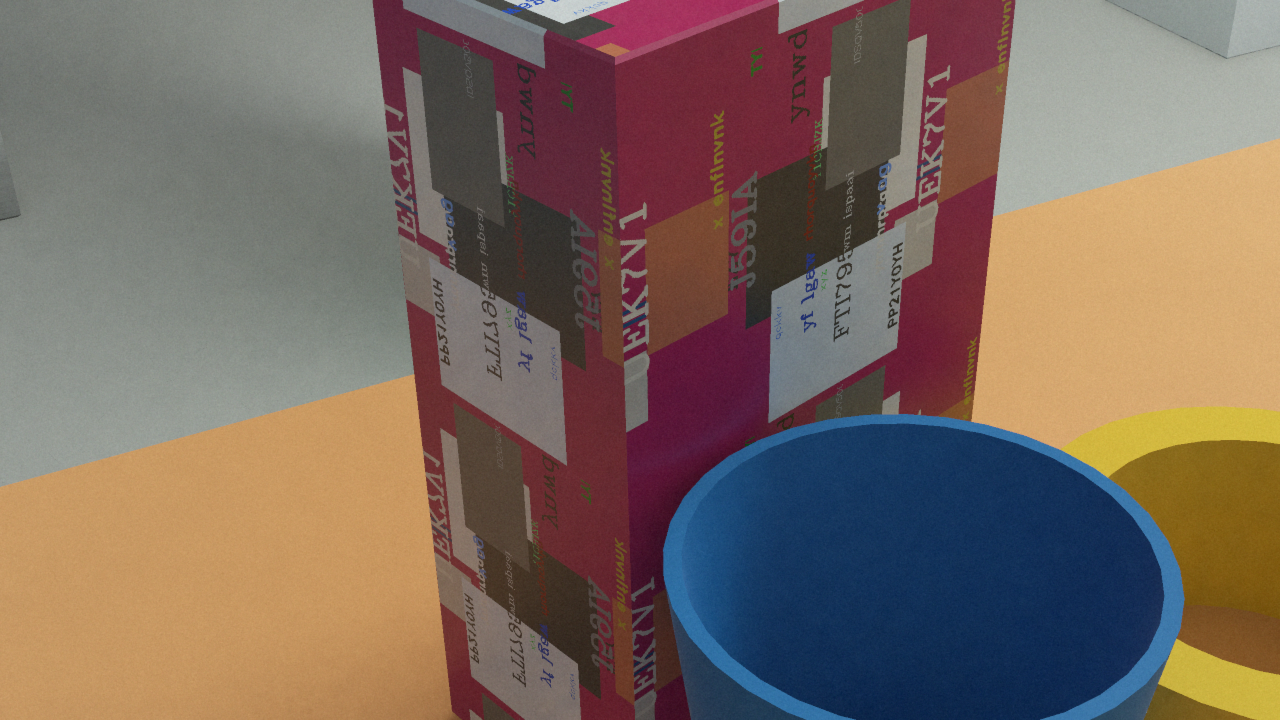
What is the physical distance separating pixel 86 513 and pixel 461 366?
173 mm

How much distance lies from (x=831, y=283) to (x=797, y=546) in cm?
4.9

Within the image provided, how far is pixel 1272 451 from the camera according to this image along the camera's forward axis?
37.1cm

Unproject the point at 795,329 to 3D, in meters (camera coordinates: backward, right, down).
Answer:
(-0.298, 0.028, -0.005)

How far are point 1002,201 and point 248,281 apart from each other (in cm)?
89.8

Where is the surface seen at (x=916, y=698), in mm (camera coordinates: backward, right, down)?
(-327, 54, 66)

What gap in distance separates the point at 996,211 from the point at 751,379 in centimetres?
177.2

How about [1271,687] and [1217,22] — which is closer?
[1271,687]

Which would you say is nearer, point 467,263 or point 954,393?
point 467,263

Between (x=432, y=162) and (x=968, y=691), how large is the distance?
14.2cm

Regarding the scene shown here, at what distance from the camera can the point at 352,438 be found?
1.515 ft

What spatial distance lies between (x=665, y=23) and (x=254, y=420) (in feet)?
0.834

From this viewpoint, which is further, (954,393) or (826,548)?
(954,393)

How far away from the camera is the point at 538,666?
13.07 inches

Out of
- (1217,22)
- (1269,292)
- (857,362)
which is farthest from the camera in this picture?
(1217,22)

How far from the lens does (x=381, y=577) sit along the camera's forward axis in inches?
16.21

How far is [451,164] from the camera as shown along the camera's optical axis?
28.4cm

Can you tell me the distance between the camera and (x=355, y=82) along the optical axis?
2.375 m

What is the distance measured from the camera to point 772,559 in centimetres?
30.6

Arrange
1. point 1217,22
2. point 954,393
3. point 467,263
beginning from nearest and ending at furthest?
1. point 467,263
2. point 954,393
3. point 1217,22

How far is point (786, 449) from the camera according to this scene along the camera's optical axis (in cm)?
29.9

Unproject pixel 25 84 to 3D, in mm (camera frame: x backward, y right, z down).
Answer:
(-2394, -876, -393)

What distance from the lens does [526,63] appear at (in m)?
0.257
